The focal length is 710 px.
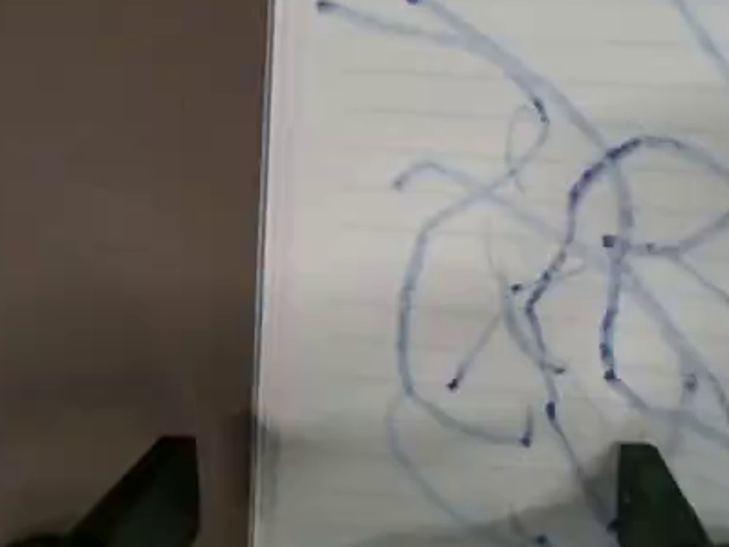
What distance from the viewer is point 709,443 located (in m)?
0.135

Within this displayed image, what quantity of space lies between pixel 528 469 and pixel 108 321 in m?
0.099

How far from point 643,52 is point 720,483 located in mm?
86

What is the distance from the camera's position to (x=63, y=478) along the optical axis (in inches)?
7.01

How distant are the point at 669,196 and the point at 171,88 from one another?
10.8cm

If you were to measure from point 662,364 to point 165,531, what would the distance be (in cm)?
9.7

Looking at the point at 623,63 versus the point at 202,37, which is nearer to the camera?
the point at 623,63

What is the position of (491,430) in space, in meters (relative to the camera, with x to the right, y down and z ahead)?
(0.026, 0.032, 0.147)

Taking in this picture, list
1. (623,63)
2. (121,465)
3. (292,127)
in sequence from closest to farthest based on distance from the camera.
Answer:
(623,63), (292,127), (121,465)

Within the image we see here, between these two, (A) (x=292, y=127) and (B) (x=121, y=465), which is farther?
(B) (x=121, y=465)

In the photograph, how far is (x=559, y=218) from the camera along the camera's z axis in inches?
5.39

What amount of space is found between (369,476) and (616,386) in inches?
2.18

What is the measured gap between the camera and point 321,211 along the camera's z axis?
0.497 feet

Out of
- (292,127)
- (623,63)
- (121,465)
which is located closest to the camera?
(623,63)

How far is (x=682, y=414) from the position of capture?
0.445ft

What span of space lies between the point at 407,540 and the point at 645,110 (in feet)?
0.333

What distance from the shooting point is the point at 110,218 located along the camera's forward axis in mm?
167

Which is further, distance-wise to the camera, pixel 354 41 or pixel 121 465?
pixel 121 465

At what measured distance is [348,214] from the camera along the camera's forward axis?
0.491ft

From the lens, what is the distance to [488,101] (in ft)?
0.453

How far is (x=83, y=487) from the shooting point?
0.177 meters

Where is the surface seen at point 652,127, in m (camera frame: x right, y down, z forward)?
(0.055, -0.028, 0.130)

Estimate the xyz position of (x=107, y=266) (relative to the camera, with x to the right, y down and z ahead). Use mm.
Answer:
(-58, -2, 169)
